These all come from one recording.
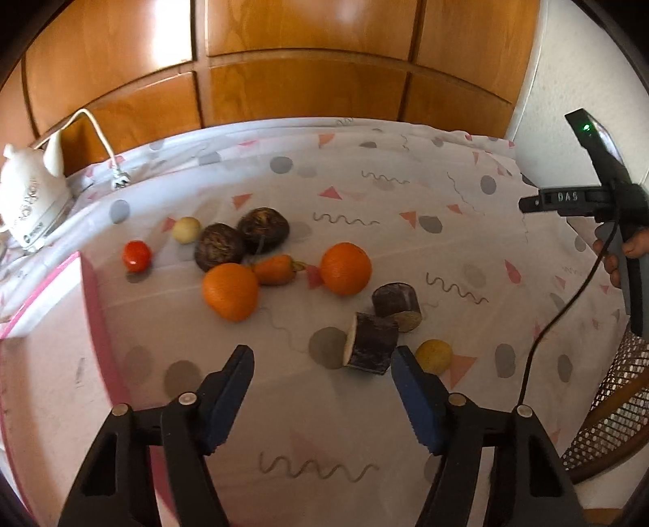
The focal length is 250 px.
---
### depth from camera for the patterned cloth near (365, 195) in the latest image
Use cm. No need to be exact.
About 28 centimeters

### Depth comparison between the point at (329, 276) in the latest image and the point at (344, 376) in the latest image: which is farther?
The point at (329, 276) in the latest image

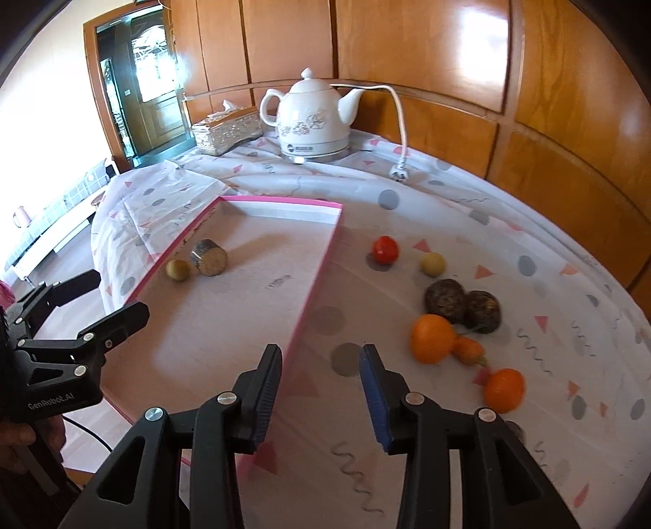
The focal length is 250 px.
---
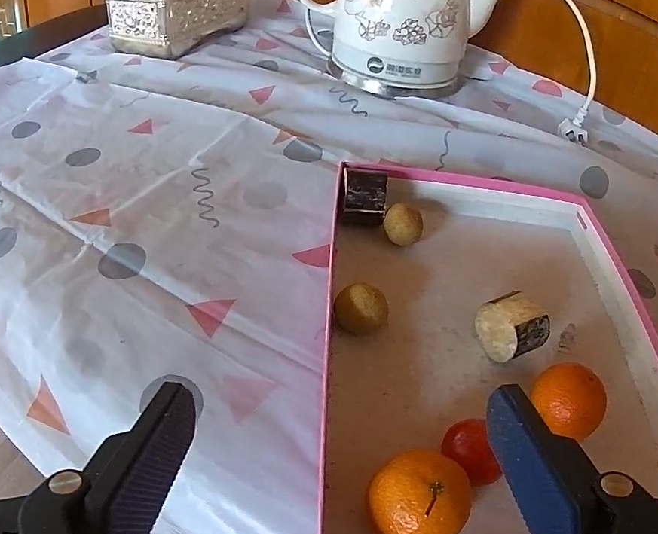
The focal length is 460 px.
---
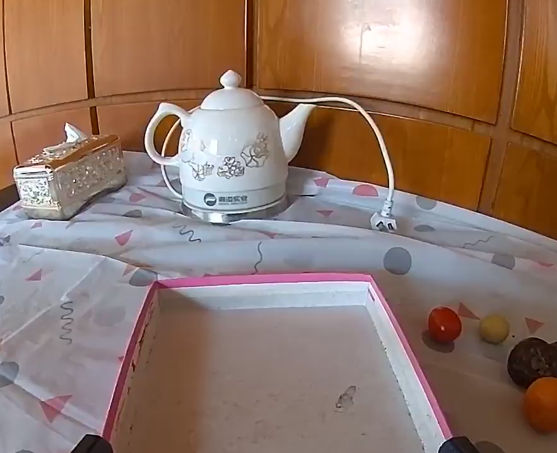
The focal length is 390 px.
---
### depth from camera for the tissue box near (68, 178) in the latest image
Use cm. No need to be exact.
About 54 centimeters

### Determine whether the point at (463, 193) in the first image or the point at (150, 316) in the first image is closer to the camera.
The point at (150, 316) in the first image

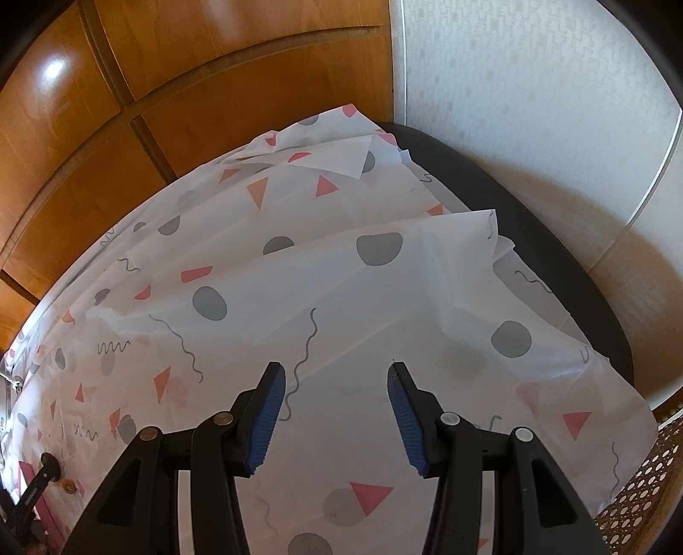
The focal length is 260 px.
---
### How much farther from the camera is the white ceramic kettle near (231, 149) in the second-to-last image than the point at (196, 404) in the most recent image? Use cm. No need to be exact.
29 centimeters

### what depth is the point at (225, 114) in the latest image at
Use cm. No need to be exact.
About 26 centimeters

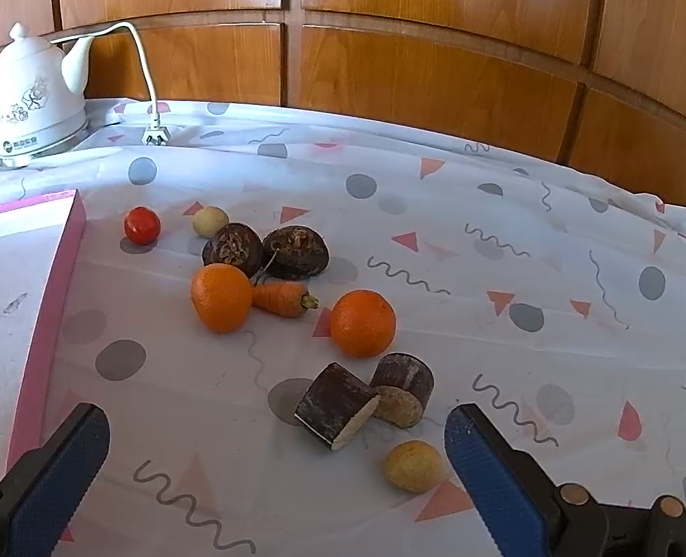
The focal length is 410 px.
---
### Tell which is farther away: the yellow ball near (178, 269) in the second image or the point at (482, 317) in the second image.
The yellow ball near (178, 269) in the second image

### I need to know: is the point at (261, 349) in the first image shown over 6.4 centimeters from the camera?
Yes

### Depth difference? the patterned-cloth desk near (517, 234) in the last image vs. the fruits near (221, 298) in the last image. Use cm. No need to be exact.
About 15 centimeters

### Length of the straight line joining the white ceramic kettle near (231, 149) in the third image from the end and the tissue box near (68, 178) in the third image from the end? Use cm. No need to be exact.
About 27 centimeters

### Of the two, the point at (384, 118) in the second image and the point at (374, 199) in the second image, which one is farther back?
The point at (384, 118) in the second image

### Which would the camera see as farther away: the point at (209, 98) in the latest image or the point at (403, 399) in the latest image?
The point at (209, 98) in the latest image

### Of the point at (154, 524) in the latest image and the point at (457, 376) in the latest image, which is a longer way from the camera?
The point at (457, 376) in the latest image

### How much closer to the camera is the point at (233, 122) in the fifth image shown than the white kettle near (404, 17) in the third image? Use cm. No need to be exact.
12 centimeters

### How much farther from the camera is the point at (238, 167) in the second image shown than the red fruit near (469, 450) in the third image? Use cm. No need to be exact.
30 centimeters

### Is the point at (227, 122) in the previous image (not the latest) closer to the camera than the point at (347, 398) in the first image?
No

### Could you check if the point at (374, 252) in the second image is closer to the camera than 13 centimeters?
No

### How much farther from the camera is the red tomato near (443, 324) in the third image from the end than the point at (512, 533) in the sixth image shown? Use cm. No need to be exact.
21 centimeters

